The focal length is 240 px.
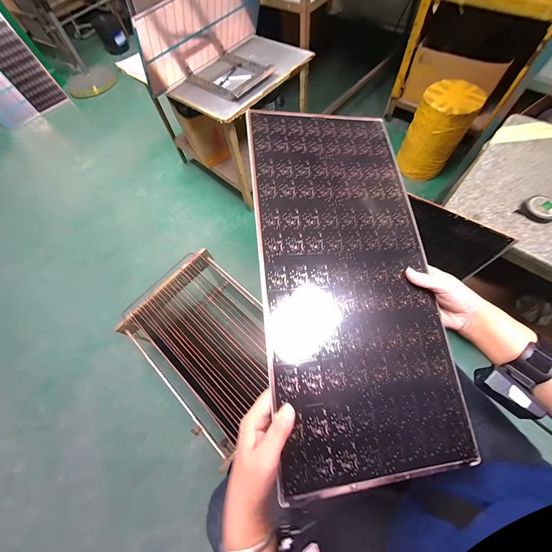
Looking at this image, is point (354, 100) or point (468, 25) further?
point (354, 100)

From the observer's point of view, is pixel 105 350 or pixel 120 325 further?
pixel 105 350

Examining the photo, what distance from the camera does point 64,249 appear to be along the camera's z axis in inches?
46.81

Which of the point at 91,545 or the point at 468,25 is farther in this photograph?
the point at 468,25

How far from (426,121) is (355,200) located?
923 mm

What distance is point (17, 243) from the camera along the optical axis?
1284mm

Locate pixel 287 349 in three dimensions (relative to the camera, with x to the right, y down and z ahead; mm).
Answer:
(14, 89, 297)

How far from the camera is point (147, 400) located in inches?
36.11

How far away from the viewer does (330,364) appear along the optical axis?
11.74 inches

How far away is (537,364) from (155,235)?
1.35m

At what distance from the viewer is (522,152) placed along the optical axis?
0.60 meters

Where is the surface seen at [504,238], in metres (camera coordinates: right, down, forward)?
(0.462, -0.076, 0.492)

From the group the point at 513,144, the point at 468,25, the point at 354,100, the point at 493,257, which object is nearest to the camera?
the point at 493,257

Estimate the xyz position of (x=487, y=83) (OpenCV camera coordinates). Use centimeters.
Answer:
(94.3, -86.0, 108.8)

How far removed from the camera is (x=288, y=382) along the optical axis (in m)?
0.28

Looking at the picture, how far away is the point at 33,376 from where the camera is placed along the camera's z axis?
3.329 ft

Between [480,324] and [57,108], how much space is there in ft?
8.66

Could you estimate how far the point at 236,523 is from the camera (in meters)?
0.25

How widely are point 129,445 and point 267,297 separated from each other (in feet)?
3.16

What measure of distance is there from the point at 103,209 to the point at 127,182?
0.22m

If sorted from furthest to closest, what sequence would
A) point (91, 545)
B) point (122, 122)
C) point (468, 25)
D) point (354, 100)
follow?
point (122, 122) → point (354, 100) → point (468, 25) → point (91, 545)

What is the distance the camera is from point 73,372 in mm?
1004

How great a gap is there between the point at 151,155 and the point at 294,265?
1568 mm
